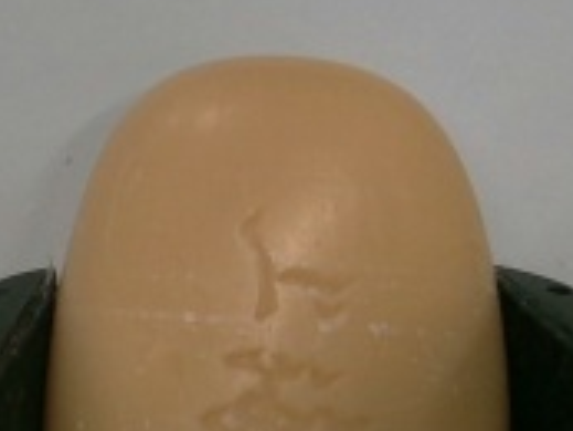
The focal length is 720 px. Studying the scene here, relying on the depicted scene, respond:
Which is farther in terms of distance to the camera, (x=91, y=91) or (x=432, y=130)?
(x=91, y=91)

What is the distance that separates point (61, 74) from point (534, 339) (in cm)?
8.7

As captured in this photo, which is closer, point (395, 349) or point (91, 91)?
point (395, 349)

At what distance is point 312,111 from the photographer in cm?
8.8

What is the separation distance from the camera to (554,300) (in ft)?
0.29

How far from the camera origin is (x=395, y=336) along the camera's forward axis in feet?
0.25

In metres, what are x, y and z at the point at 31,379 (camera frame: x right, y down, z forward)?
(-0.029, 0.018, 0.077)

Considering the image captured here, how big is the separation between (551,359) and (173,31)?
0.08 meters

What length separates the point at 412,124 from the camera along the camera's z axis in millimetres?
95

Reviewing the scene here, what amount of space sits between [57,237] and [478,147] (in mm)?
71

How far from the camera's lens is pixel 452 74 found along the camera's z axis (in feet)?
0.43

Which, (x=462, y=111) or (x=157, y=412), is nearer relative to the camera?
(x=157, y=412)

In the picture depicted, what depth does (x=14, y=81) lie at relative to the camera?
0.402 feet

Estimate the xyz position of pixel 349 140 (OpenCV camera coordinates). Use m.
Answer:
(0.007, -0.008, 0.086)

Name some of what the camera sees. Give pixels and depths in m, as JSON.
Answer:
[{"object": "soap", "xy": [283, 379], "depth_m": 0.071}]

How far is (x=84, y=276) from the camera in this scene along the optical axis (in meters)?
0.08

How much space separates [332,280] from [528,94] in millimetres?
71

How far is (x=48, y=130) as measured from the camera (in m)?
0.12
